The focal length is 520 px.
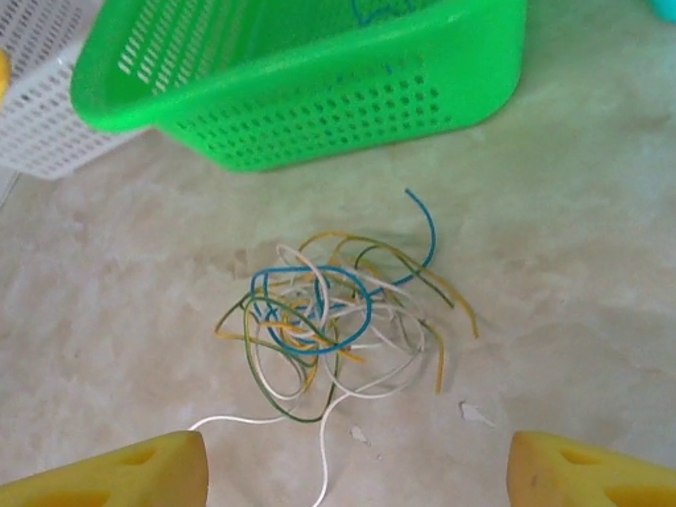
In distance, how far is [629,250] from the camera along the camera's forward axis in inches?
8.11

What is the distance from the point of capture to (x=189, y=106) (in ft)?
0.776

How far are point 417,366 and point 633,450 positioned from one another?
0.089m

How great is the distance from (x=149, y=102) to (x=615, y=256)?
214 millimetres

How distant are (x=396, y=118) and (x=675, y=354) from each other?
0.160 meters

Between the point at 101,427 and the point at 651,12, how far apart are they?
0.381m

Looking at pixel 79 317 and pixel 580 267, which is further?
pixel 79 317

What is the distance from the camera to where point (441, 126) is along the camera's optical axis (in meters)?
0.271

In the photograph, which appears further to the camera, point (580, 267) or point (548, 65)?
point (548, 65)

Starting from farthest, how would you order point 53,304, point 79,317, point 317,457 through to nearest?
point 53,304 → point 79,317 → point 317,457

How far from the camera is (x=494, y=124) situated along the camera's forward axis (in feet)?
0.895

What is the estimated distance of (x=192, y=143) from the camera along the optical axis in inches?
11.57

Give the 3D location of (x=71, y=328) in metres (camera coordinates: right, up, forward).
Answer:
(-0.193, -0.054, 0.381)

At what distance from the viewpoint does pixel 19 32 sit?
57.8cm

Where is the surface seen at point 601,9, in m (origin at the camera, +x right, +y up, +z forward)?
(0.141, 0.130, 0.273)

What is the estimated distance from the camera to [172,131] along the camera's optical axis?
0.278 m

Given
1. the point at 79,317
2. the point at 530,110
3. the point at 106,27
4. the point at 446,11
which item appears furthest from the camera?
the point at 79,317

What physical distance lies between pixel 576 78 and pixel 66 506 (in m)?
0.276

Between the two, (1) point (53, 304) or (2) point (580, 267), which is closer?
(2) point (580, 267)

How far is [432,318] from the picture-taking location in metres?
0.236

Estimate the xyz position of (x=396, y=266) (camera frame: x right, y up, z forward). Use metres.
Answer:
(0.030, -0.006, 0.262)

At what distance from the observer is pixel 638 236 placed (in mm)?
207

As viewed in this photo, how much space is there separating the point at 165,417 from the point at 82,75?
19.6 cm
